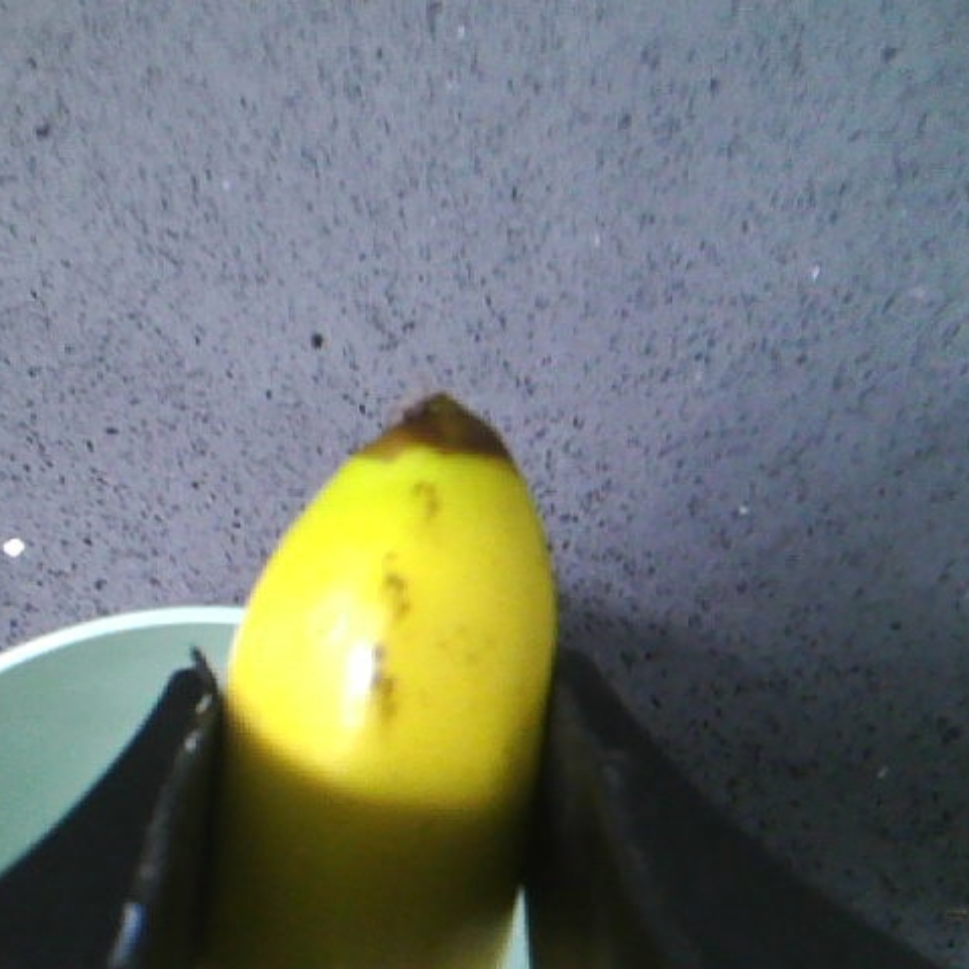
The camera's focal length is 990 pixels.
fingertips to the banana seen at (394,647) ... 3.1 centimetres
